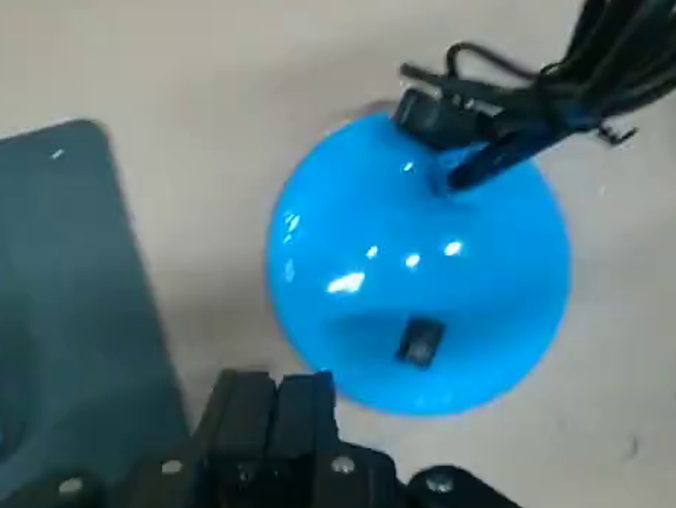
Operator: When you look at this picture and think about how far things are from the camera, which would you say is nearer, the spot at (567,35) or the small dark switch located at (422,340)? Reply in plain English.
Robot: Of the spot at (567,35) and the small dark switch located at (422,340), nearest the camera position is the small dark switch located at (422,340).
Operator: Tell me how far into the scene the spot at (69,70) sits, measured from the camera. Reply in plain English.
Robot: The scene depth at the spot at (69,70) is 24.3 centimeters.
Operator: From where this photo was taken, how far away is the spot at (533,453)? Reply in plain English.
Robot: The scene depth at the spot at (533,453) is 26.2 centimeters.
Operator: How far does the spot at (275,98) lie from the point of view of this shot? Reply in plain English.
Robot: The z-distance from the camera to the spot at (275,98) is 25.6 centimeters.
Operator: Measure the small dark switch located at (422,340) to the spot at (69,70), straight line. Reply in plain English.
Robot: In the real scene, the small dark switch located at (422,340) and the spot at (69,70) are separated by 19.3 centimeters, point to point.
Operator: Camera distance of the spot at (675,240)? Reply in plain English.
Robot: Along the camera's viewing axis, the spot at (675,240) is 28.2 centimeters out.
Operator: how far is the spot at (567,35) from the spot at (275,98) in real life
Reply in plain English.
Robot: The distance of the spot at (275,98) from the spot at (567,35) is about 15.1 centimeters.
